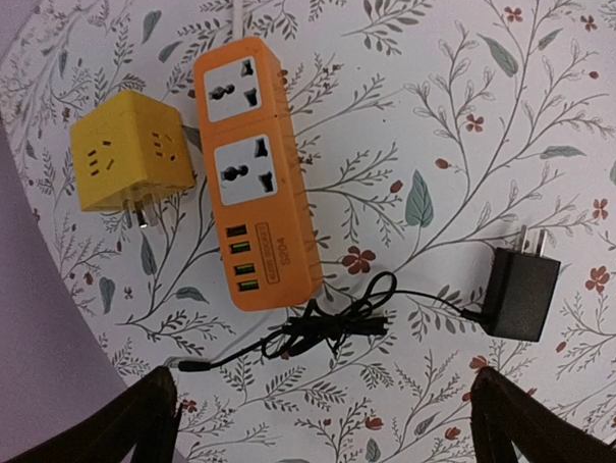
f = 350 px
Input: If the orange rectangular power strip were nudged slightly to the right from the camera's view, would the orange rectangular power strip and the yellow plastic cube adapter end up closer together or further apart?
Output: further apart
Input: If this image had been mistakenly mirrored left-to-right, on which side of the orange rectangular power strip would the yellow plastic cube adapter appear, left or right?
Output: right
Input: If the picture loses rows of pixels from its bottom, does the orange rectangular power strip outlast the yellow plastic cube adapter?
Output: no
